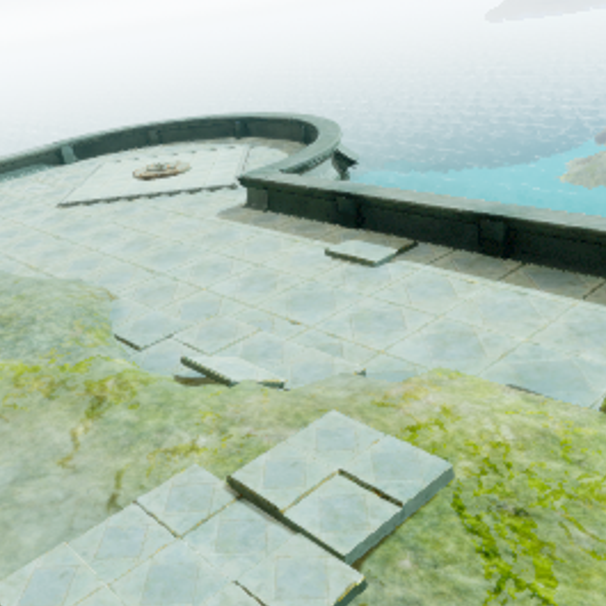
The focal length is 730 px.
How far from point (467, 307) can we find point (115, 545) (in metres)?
7.51

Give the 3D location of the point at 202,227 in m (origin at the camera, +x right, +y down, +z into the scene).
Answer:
(-2.61, -1.95, 18.25)

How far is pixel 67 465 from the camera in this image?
28.0 feet

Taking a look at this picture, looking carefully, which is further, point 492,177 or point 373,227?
point 492,177

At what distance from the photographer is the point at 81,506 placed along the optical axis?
7.82m

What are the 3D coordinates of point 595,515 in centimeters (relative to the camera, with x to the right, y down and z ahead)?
(256, 185, 721)

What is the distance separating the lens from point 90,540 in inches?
283

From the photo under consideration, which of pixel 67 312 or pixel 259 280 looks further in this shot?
pixel 259 280

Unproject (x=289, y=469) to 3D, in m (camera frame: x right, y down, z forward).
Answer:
(-0.19, 1.66, 7.76)

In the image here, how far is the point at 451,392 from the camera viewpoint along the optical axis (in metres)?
9.38

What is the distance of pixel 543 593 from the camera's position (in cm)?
646

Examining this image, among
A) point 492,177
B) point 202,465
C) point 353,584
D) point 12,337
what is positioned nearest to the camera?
point 353,584

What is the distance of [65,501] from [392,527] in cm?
345

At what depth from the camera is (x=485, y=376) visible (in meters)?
10.7

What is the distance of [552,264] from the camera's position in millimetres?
13868

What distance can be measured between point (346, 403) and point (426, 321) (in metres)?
3.56

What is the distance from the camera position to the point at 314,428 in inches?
331

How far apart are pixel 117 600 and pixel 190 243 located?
11502 mm

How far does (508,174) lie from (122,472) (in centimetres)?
5302

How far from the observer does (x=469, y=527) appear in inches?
283

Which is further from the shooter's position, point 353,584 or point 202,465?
point 202,465

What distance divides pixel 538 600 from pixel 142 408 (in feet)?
16.9

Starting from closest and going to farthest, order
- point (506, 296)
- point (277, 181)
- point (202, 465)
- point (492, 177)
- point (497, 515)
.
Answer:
point (497, 515)
point (202, 465)
point (506, 296)
point (277, 181)
point (492, 177)
